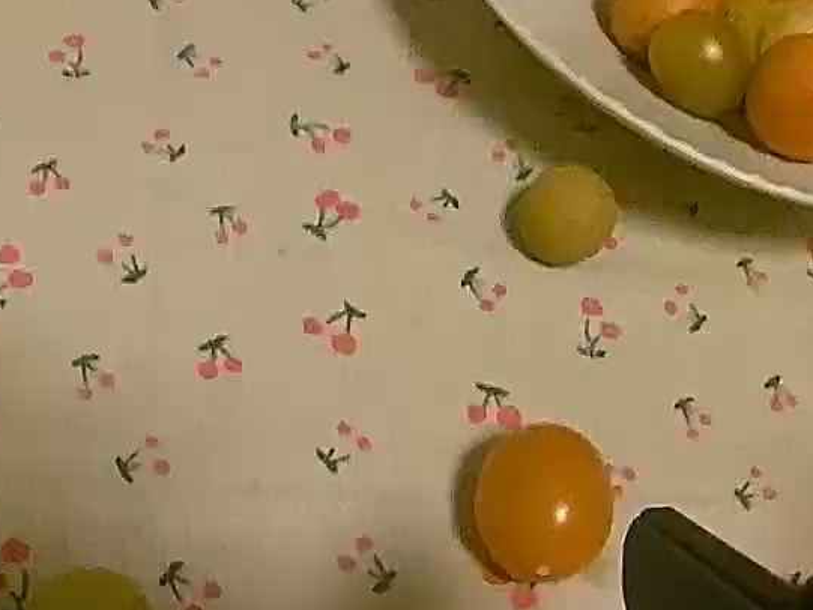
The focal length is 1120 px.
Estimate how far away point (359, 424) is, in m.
0.263
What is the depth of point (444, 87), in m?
0.338
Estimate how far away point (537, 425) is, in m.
0.247
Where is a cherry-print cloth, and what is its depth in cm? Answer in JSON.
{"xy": [132, 51], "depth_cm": 32.4}
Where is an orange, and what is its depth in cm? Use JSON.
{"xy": [809, 92], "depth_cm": 29.0}
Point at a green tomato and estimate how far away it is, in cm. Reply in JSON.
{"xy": [693, 57], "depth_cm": 30.8}
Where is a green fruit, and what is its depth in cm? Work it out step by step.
Pixel: (559, 214)
Endpoints: (525, 252), (604, 181)
Span in the image = √((604 − 525)² + (252 − 181)²) = 106 px
Actual span ≈ 2.9 cm
Depth = focal length × actual span ÷ span in the image = 1120 × 2.9 ÷ 106 = 30.6 cm
